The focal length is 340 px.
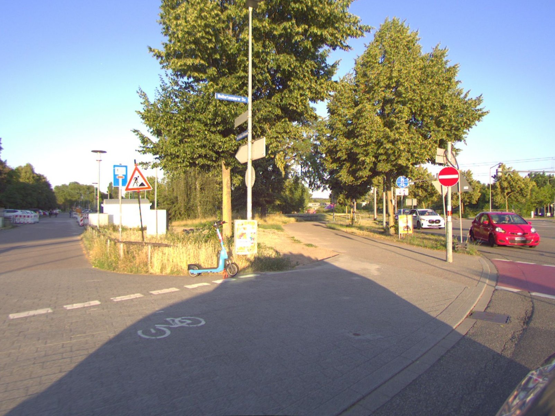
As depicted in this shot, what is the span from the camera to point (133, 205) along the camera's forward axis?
28.5m

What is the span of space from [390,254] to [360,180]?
797 cm

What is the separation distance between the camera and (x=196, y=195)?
108ft

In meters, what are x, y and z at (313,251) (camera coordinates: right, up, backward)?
(1.24, -1.45, -12.12)

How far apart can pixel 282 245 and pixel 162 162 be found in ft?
17.9

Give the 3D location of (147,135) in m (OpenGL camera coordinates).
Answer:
(-4.32, 2.33, -11.22)

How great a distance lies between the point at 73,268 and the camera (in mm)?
9158

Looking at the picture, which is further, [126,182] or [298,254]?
[298,254]

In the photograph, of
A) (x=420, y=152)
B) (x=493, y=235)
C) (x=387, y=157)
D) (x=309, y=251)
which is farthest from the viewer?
(x=387, y=157)

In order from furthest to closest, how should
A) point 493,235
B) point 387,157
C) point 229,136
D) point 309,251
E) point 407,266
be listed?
point 387,157 > point 493,235 > point 309,251 > point 229,136 > point 407,266

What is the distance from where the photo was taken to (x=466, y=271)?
874 cm

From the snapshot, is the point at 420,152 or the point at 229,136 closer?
the point at 229,136

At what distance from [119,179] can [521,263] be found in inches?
459

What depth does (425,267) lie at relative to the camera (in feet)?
30.1

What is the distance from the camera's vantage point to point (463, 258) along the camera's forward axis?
10.9 m

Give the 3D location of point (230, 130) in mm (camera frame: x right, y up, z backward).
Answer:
(-1637, 2551, -11717)

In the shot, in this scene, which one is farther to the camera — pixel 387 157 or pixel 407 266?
pixel 387 157

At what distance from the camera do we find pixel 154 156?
12060 mm

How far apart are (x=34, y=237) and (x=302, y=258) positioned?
62.6ft

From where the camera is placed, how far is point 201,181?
31.0m

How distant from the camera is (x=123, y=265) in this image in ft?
29.4

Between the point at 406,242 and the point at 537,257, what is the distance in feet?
16.4

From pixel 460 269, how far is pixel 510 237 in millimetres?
7163
